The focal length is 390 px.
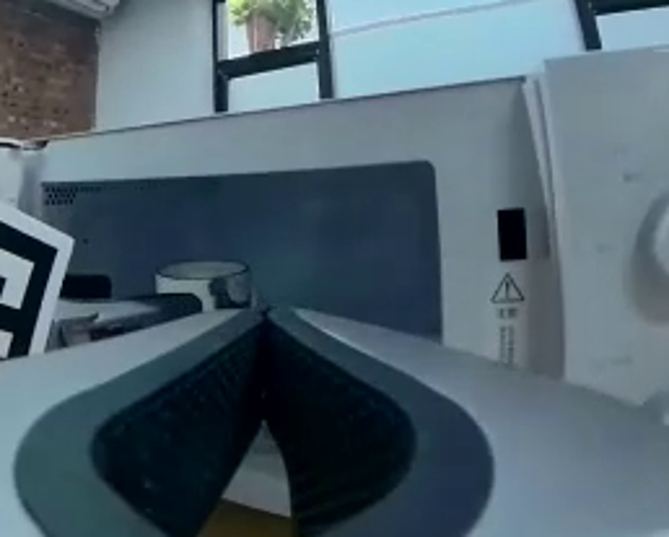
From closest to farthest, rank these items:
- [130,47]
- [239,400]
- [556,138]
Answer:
1. [239,400]
2. [556,138]
3. [130,47]

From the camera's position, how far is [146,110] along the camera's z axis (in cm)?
261.0

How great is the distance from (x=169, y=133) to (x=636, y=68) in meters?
0.210

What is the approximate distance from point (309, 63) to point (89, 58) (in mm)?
2104

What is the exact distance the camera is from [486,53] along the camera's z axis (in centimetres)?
210.7

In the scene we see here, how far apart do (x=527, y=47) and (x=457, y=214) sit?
8.298ft

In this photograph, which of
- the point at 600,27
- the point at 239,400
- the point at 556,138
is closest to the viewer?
the point at 239,400

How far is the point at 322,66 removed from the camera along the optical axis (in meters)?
2.347

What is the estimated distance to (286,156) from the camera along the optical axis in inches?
6.78

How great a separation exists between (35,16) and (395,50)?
2.870 meters

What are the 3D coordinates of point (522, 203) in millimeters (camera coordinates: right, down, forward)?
(77, -23, 157)

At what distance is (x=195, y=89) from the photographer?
2485 mm

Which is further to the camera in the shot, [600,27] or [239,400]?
[600,27]

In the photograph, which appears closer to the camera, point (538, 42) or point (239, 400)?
point (239, 400)

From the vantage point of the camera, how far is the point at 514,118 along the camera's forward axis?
147 mm

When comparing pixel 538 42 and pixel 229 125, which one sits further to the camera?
pixel 538 42

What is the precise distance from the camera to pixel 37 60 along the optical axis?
2.238m

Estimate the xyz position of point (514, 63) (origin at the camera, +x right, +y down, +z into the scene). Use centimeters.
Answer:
(114.3, -115.3, 208.4)

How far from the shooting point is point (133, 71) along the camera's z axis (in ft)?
8.376

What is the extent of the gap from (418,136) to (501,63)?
2467mm

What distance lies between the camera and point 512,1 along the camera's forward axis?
1981 millimetres

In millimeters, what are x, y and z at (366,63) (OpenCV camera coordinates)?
(244, -1291, 2291)

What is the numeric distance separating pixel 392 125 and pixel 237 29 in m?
2.918
